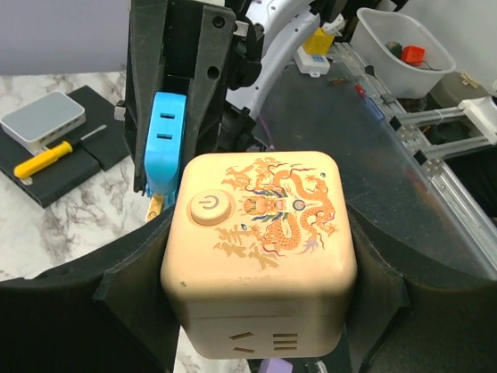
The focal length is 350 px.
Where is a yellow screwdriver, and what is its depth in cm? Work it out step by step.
Position in the image: (50, 156)
Edges: (15, 175), (105, 125)
Size in the image = √((105 - 15)² + (175 - 125)²) = 103 px
Actual size ≈ 15.2 cm
Depth = focal length × actual size / size in the image = 350 × 15.2 / 103 = 51.7 cm
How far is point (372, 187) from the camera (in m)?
0.74
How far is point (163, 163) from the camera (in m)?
0.17
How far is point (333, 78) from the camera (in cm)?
94.4
